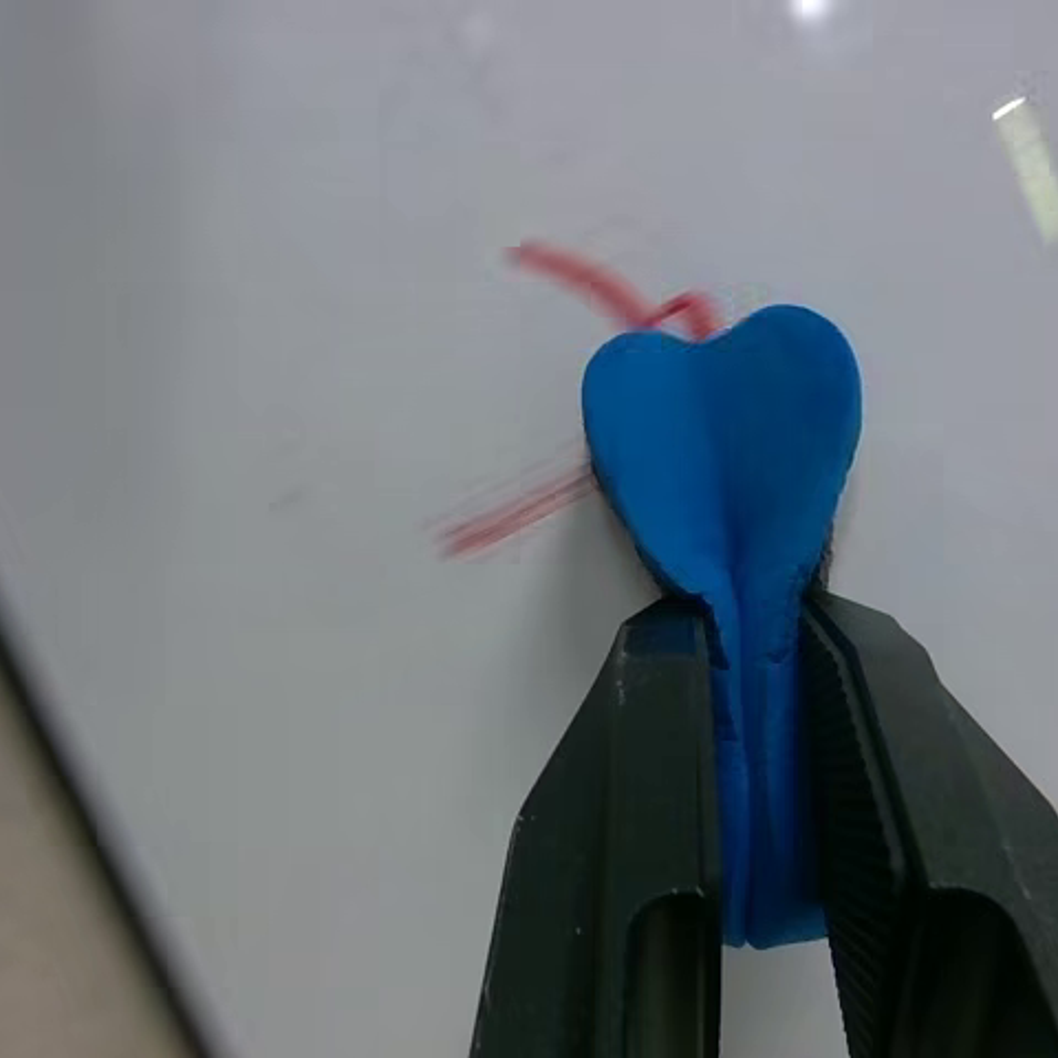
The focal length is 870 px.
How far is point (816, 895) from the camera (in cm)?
8.1
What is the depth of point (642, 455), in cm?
10.2
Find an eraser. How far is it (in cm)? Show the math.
Pixel: (726, 463)
Opposite edges: (711, 336), (811, 938)
Size in pixels = sqrt((811 - 711)^2 + (938 - 336)^2) = 610 px
True size: about 6.8 cm
Depth = focal length * true size / size in pixels = 870 * 6.8 / 610 = 9.7 cm
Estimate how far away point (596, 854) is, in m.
0.062
